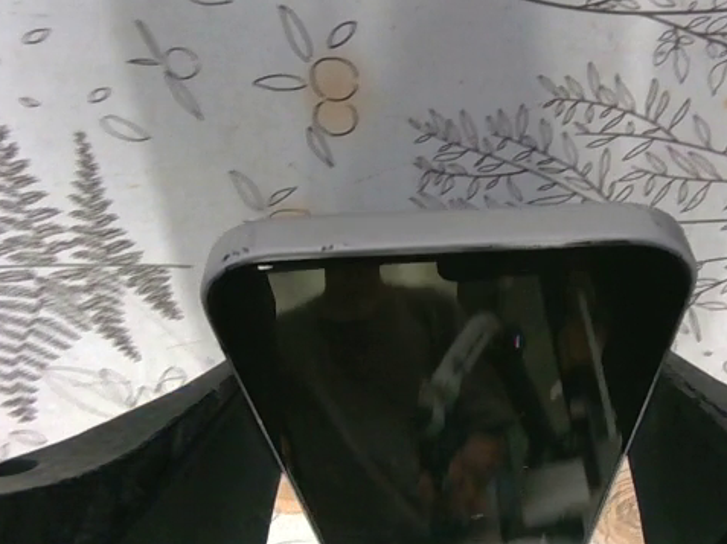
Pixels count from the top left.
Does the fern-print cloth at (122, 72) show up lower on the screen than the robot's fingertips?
No.
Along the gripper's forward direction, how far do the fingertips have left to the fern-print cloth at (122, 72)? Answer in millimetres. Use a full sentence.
In the gripper's forward direction, the gap from the tips to the fern-print cloth at (122, 72) measures 35 millimetres.
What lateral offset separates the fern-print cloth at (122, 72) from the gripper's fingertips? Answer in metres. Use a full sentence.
The arm's lateral step to align the jaws with the fern-print cloth at (122, 72) is 0.069 metres to the left.
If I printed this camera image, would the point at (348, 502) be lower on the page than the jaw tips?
Yes.
